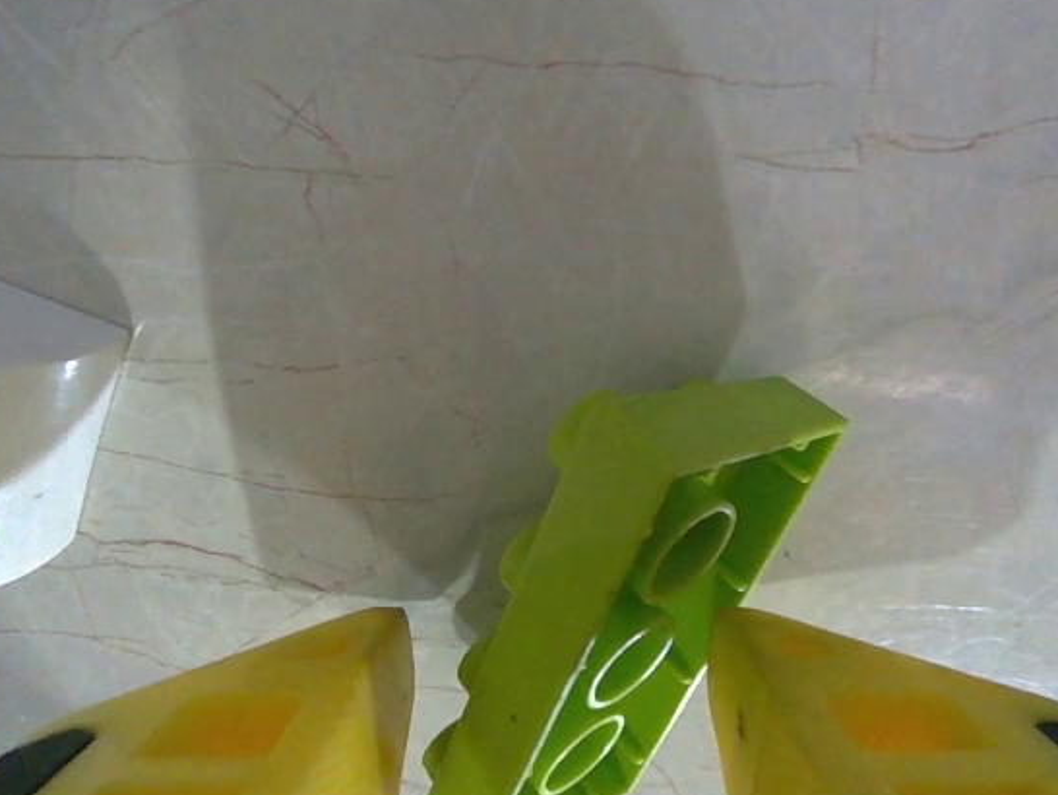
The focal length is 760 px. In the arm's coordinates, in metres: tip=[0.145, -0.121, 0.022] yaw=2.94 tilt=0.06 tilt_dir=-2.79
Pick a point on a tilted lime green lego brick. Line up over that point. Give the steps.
Tilted lime green lego brick: at (613, 536)
Going straight down, the gripper lands at: (559, 649)
Gap right in the picture ≈ 0.003 m
Gap up in the picture ≈ 0.028 m
Picture right, in the arm's axes = (cos(yaw), sin(yaw)) = (cos(2.94), sin(2.94)) = (-0.980, 0.200)
Picture up, in the arm's axes = (-sin(yaw), cos(yaw)) = (-0.200, -0.980)
Move = gap right × picture right + gap up × picture up = 0.003 × (-0.980, 0.200) + 0.028 × (-0.200, -0.980) = (-0.009, -0.027) m
New position = tip + move = (0.145, -0.121) + (-0.009, -0.027) = (0.136, -0.148) m
Distance to move = √((-0.009)² + (-0.027)²) = 0.028 m
Already lined up (within 0.02 m)? 0.028 ≥ 0.02, so no
